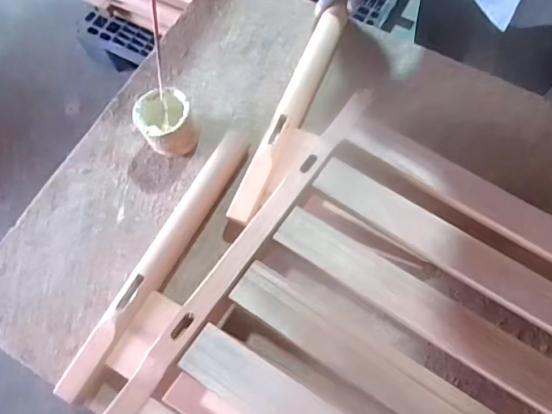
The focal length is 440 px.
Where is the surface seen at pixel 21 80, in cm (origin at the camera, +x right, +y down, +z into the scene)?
(-100.2, -49.7, 185.5)

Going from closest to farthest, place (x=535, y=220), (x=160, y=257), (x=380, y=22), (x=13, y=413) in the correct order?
(x=535, y=220), (x=160, y=257), (x=13, y=413), (x=380, y=22)

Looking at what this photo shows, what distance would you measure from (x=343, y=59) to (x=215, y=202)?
1.168ft

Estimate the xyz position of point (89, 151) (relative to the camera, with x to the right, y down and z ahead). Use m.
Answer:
(-0.320, -0.094, 0.793)

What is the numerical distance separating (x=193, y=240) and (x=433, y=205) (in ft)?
1.224

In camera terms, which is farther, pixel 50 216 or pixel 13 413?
pixel 13 413

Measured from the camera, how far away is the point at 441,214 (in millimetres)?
622

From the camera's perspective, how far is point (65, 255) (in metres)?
0.728

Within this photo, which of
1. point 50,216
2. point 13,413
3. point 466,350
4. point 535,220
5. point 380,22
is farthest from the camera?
point 380,22

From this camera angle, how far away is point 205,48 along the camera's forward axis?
0.861m

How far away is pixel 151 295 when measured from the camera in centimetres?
66.3

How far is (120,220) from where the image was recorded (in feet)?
2.432

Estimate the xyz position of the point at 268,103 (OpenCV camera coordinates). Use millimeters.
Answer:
(-10, -185, 805)

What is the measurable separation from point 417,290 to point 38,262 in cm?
59.2

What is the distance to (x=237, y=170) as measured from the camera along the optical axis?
0.739 meters

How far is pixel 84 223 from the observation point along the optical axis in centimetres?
74.4

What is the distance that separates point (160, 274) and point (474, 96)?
610mm

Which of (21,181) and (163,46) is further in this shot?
(21,181)

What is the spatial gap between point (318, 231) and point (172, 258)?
0.804 feet

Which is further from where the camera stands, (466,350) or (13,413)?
(13,413)

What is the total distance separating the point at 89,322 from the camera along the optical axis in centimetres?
68.5

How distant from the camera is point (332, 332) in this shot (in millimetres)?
524

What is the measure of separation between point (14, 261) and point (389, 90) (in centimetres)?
70.0
